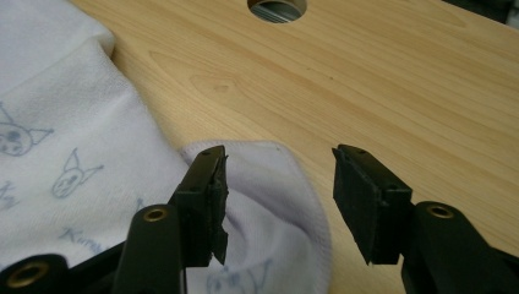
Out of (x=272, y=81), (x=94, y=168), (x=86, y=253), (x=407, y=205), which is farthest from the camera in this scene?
(x=272, y=81)

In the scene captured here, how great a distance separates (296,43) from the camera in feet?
0.669

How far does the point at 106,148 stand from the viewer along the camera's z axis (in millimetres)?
155

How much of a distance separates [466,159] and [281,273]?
5.52 inches

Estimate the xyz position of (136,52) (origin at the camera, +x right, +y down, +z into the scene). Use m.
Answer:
(-0.090, -0.069, 0.193)

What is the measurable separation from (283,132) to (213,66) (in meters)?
0.071

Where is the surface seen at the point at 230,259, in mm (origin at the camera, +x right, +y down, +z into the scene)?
(-13, 51, 120)

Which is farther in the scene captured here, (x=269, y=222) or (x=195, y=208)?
(x=269, y=222)

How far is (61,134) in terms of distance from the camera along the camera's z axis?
0.521 feet

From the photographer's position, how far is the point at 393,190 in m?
0.068

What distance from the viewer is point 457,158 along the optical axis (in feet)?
0.549

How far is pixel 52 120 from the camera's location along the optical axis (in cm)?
16.0

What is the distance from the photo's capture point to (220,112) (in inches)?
6.87

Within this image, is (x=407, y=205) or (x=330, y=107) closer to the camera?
(x=407, y=205)

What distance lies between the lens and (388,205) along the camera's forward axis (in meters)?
0.069

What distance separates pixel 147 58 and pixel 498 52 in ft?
0.889

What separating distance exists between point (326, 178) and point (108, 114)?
138 millimetres
